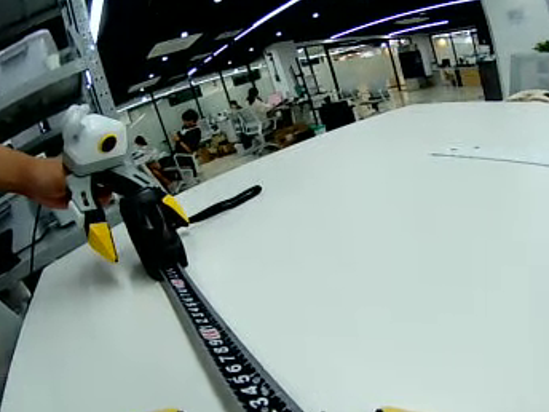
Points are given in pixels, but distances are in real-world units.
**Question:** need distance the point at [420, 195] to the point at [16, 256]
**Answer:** 121.8 cm

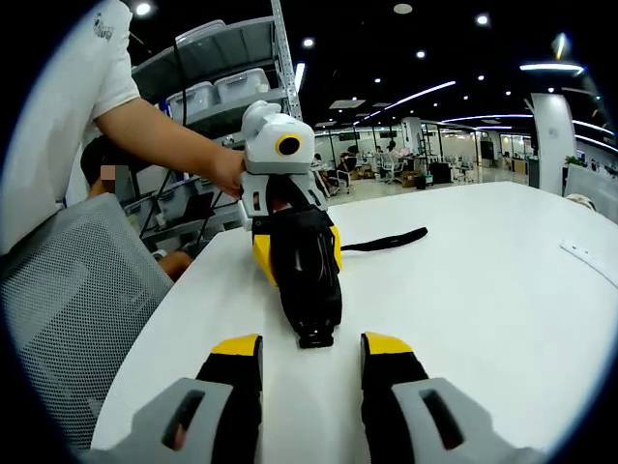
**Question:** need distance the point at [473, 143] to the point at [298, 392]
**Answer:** 672.8 cm

